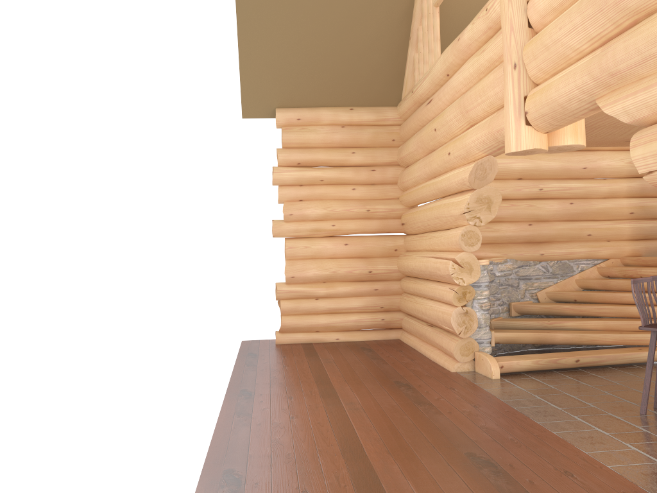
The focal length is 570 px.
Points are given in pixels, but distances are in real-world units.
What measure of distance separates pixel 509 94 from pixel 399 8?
486 centimetres

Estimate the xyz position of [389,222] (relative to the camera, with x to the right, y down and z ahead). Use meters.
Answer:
(1.16, -0.46, 10.79)

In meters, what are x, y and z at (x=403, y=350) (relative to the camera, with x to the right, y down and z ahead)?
(1.26, 1.74, 9.53)

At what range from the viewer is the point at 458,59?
294 inches

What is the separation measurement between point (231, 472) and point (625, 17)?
4400 millimetres

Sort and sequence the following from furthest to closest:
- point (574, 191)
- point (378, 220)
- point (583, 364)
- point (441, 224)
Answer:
point (378, 220) > point (574, 191) > point (441, 224) > point (583, 364)

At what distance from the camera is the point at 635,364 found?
7860mm

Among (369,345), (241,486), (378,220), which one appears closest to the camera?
(241,486)

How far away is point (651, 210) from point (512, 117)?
5154 millimetres

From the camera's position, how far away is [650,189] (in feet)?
30.5

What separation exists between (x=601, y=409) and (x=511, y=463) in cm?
193

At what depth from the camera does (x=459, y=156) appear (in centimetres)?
734

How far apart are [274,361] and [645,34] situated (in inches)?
265

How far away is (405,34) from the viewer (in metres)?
9.94

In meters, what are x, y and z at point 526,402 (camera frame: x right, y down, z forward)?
(2.12, 1.67, 6.09)

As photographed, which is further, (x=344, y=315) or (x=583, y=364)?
(x=344, y=315)

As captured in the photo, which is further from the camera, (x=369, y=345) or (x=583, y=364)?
(x=369, y=345)

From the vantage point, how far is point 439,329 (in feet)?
28.6

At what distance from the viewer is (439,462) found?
14.6ft

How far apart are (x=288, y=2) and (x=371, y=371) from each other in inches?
240

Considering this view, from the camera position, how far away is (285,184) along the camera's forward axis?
10.5 metres

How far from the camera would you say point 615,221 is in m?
9.28
